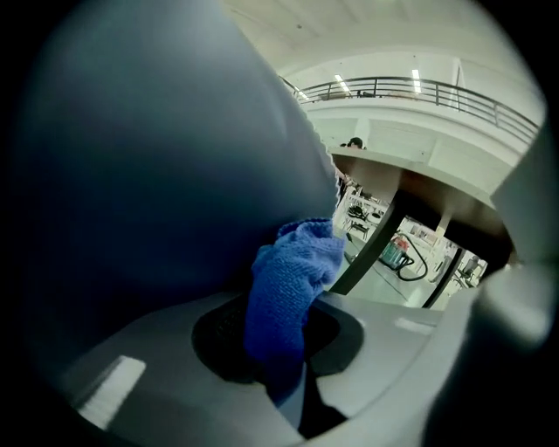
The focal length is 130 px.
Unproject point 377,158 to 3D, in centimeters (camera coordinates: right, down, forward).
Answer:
(16.2, -10.3, 17.0)

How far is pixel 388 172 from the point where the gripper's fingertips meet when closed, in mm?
253

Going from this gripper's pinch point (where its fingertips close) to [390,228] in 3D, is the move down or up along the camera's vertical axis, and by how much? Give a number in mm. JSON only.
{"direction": "up", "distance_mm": 37}

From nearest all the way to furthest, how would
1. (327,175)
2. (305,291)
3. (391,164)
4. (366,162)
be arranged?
1. (305,291)
2. (327,175)
3. (391,164)
4. (366,162)

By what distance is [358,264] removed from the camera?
12.77 inches

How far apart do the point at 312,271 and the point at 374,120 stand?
3153mm

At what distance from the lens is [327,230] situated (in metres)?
0.086

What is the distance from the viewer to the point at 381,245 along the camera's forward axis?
11.71 inches

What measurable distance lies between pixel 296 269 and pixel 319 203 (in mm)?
65

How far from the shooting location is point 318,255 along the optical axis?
0.076m

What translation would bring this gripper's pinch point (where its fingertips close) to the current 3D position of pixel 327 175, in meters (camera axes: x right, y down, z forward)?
(0.038, -0.095, 0.000)

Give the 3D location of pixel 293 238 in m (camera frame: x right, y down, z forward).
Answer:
(0.010, 0.010, 0.081)

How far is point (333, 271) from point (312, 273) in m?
0.023

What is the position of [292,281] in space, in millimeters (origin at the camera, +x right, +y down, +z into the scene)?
(8, 33, 69)

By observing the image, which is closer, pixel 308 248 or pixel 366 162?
pixel 308 248

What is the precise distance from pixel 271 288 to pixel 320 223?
51mm

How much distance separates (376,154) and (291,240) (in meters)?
0.215

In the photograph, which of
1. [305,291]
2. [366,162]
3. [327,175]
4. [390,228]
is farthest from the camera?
[390,228]

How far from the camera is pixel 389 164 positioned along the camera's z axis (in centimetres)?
15.8

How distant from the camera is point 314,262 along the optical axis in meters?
0.072

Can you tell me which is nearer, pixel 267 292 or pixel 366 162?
pixel 267 292

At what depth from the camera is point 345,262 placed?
1.347 metres

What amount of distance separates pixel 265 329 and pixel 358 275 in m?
0.371

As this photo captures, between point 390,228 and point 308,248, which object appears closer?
point 308,248

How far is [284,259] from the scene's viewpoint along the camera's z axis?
0.235ft

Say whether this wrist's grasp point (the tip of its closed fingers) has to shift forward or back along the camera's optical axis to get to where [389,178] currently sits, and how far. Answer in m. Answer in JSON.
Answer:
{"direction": "forward", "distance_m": 0.103}

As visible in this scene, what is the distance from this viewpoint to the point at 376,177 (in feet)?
0.850
